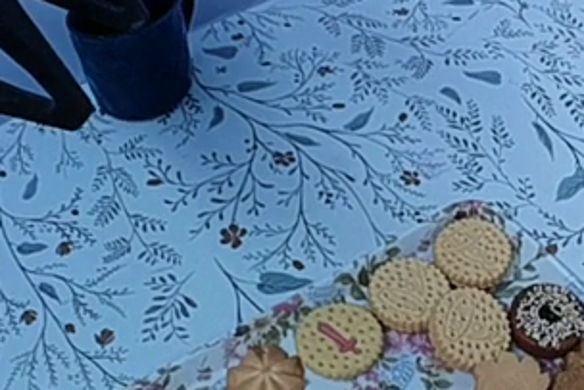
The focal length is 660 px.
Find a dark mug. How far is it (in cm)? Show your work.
Position in the image: (137, 72)
Edge pixels: (84, 72), (187, 33)
Apparent span = sqrt((187 - 84)**2 + (72 - 33)**2) = 110 px
True span ~ 8.3 cm
Distance from the camera = focal length * true span / apparent span = 660 * 8.3 / 110 = 49.8 cm
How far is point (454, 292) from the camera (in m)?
0.350
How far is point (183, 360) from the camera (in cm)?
34.5
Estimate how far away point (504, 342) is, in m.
0.334
